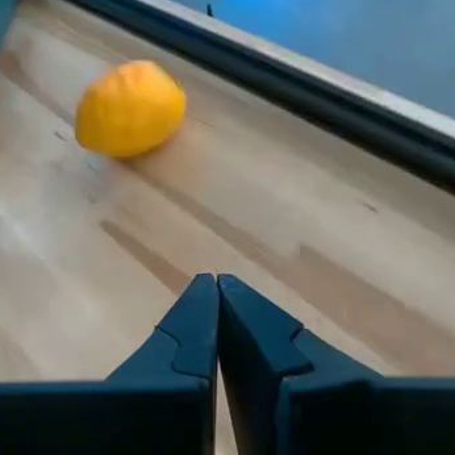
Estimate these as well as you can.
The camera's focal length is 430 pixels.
If you were moving the yellow toy lemon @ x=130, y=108 instead, would you move it right or left, as the camera sees it, to put it dead centre? -> right
To move the yellow toy lemon farther from the middle of the picture, which way would it have to go, left or right? -> left
